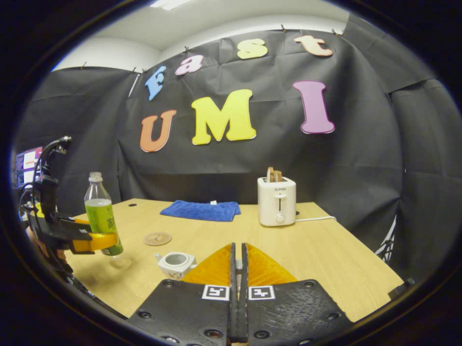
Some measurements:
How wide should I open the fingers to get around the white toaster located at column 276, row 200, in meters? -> Around 0.129m.
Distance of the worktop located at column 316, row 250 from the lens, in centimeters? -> Around 33.6cm.
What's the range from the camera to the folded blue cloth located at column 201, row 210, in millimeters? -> Around 691mm.
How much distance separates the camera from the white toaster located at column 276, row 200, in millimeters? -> Around 505mm.
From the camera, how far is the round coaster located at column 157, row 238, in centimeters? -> Around 42.3cm.
